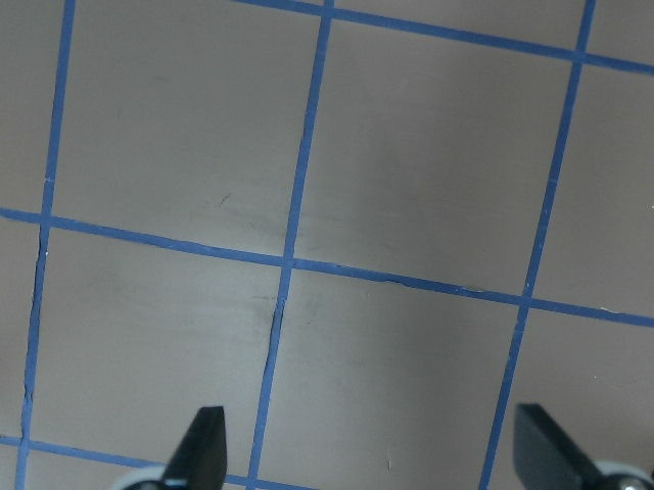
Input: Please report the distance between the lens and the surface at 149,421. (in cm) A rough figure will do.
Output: 49 centimeters
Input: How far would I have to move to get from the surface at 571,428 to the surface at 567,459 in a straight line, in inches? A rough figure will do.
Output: 17 inches
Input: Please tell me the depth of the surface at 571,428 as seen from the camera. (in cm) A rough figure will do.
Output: 49 centimeters
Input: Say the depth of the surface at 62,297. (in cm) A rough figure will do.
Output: 47 centimeters
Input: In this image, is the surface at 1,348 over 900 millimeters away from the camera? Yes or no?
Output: No
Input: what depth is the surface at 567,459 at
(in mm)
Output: 113 millimeters
